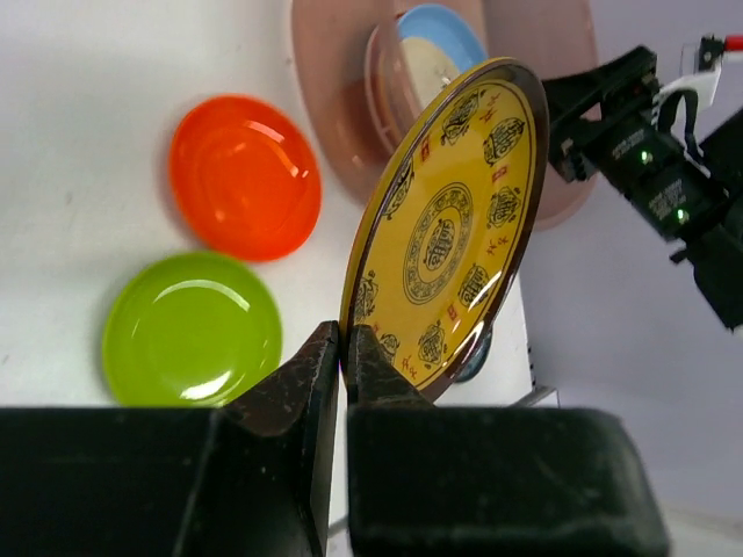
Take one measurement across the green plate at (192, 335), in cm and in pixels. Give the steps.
Actual size ≈ 14.6 cm
Edges: (105, 328), (280, 328)
Apparent size = 280 - 105 = 175 px
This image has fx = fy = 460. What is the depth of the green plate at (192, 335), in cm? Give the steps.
Distance = focal length × actual size / apparent size = 460 × 14.6 / 175 = 38.4 cm
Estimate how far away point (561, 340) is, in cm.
77.4
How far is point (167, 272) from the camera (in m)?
0.362
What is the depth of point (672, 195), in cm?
37.2
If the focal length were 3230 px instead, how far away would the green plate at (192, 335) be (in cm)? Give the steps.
Distance = focal length × actual size / apparent size = 3230 × 14.6 / 175 = 269.5 cm
